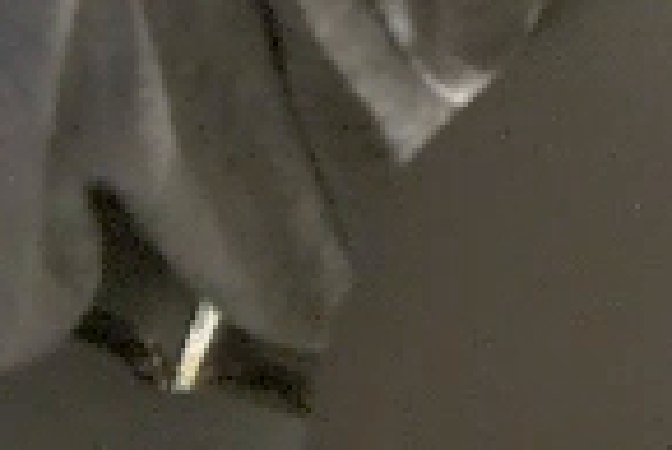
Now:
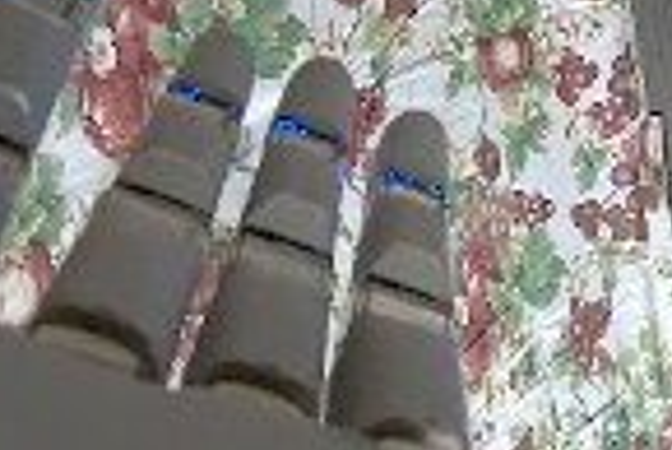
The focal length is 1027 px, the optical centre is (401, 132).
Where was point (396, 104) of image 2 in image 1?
hidden
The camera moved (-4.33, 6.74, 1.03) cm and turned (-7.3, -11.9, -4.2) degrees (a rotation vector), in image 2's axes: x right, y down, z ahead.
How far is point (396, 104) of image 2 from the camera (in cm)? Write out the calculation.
Same point in image 1: hidden, so can't triangulate
Estimated depth ≈ 90.5 cm
